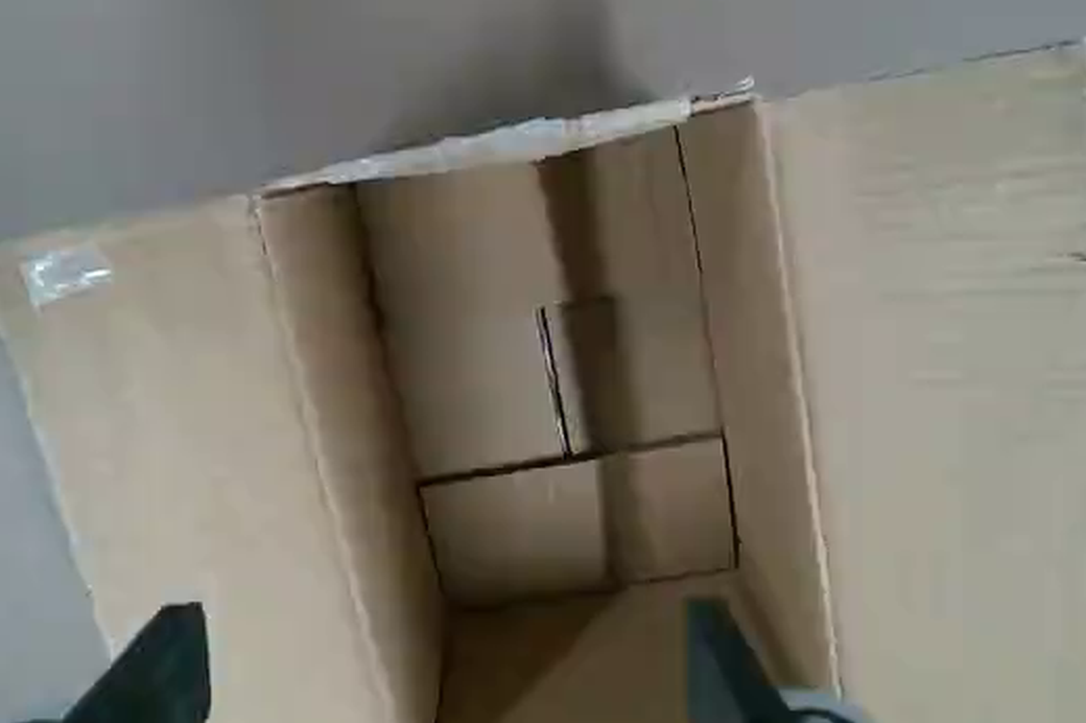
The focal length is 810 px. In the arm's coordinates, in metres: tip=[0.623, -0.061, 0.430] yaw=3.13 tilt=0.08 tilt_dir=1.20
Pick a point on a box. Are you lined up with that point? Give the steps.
Box: at (456, 406)
Where the gripper would land: (504, 284)
Error right in the image ≈ -0.036 m
Error up in the image ≈ -0.089 m
Image right, in the arm's axes = (cos(yaw), sin(yaw)) = (cos(3.13), sin(3.13)) = (-1.000, 0.012)
Image up, in the arm's axes = (-sin(yaw), cos(yaw)) = (-0.012, -1.000)
Move = error right · image right + error up · image up = -0.036 · (-1.000, 0.012) + (-0.089) · (-0.012, -1.000) = (0.037, 0.089) m
Goal = tip + move = (0.623, -0.061) + (0.037, 0.089) = (0.660, 0.028) m
Length of the move = √(0.037² + 0.089²) = 0.096 m
Lined up (within 0.02 m)? 0.096 ≥ 0.02, so no
